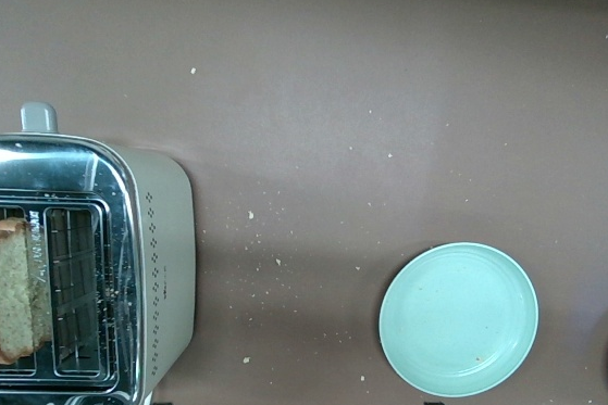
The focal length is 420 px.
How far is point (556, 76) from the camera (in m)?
0.497
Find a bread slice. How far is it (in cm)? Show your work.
Location: (12, 329)
Edges: (12, 219), (12, 362)
Size in the image = 362 - 219 = 143 px
True size ≈ 10.6 cm
Depth = focal length * true size / size in the image = 420 * 10.6 / 143 = 31.1 cm
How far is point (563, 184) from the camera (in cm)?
51.8
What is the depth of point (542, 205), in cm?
52.1
